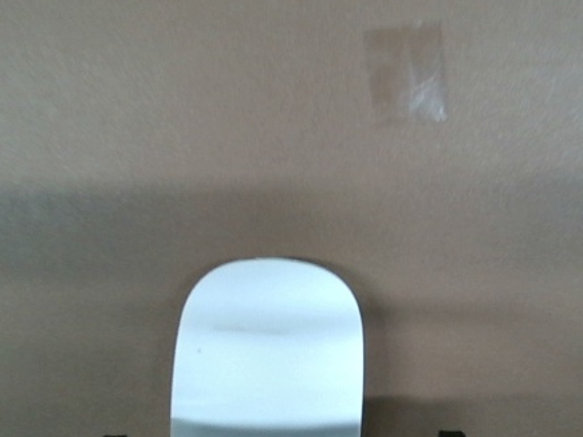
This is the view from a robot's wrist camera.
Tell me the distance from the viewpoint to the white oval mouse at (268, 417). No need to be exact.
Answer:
158 mm
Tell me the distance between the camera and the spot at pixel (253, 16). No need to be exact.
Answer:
160 mm
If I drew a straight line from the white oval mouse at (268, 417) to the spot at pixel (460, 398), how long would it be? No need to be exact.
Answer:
63 mm
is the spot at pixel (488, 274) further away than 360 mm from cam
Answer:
no
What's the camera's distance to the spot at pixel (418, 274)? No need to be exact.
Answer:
163 mm
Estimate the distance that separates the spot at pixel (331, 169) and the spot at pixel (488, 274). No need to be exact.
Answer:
60 mm
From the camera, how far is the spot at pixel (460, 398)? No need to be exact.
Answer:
166 mm
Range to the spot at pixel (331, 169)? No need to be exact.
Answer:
162 mm
